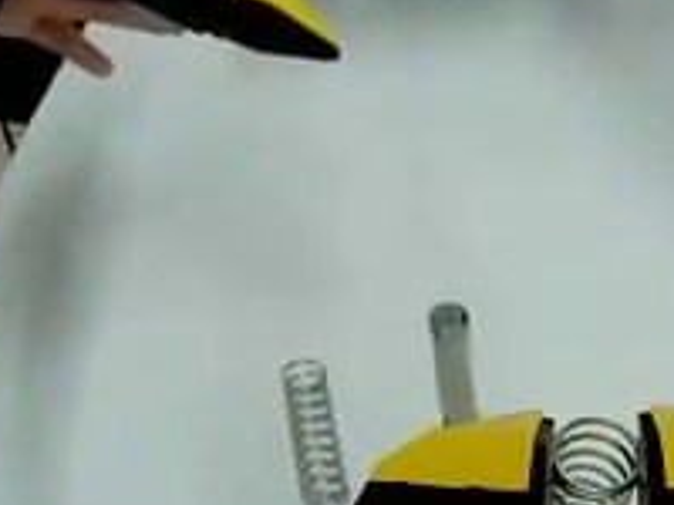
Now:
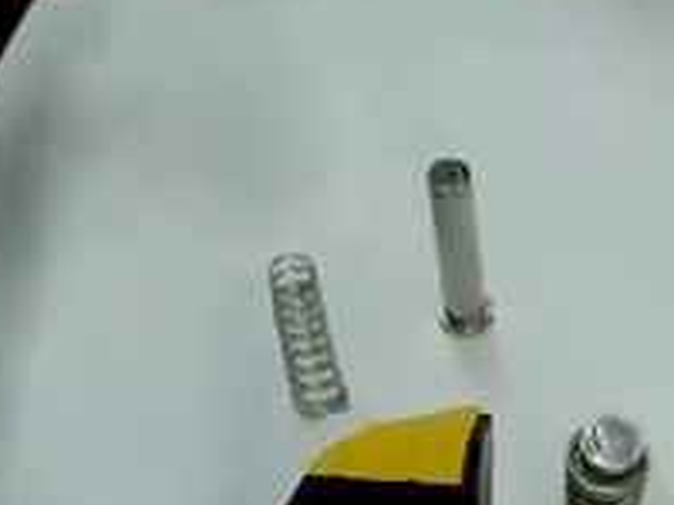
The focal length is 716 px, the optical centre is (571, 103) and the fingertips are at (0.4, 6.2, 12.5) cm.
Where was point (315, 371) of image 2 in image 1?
[322, 466]
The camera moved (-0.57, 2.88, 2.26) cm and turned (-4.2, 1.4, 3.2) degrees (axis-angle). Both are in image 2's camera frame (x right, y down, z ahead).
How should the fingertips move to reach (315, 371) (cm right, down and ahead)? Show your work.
In image 1: (322, 466)
Lens distortion: too large to triangulate
Estimated depth ≈ 18.2 cm
Right of the camera ≈ -7.2 cm
Down from the camera ≈ 7.5 cm
Offset = (right, down, depth) − fingertips = (-7.2, 7.5, 18.2) − (0.4, 6.2, 12.5) = (-7.6, 1.3, 5.7) cm
Would closing now pinch that exact spot? no
